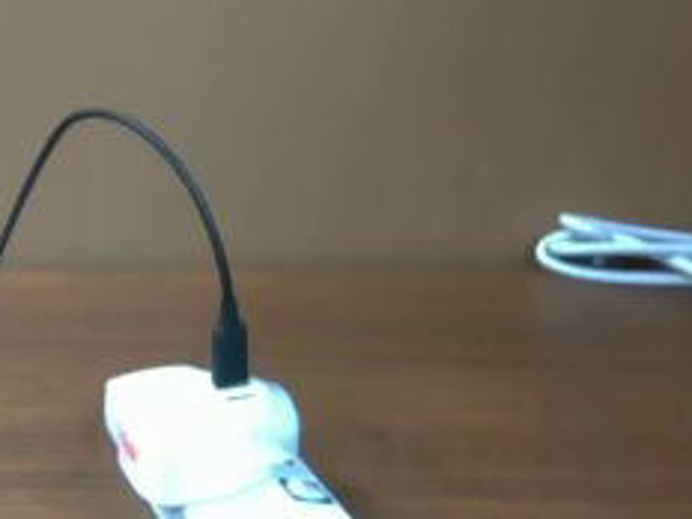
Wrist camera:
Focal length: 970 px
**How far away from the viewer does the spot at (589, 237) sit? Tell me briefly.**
About 67.8 centimeters.

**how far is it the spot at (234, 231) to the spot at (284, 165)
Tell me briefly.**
Around 5.4 centimeters.

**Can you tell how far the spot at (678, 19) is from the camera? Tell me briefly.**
65.0 centimeters or so.

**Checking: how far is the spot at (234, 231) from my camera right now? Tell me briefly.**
Somewhere near 63.6 centimeters.

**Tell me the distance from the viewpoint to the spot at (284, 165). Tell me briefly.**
I'd say 62.6 centimeters.

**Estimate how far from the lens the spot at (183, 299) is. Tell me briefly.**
Somewhere near 58.5 centimeters.

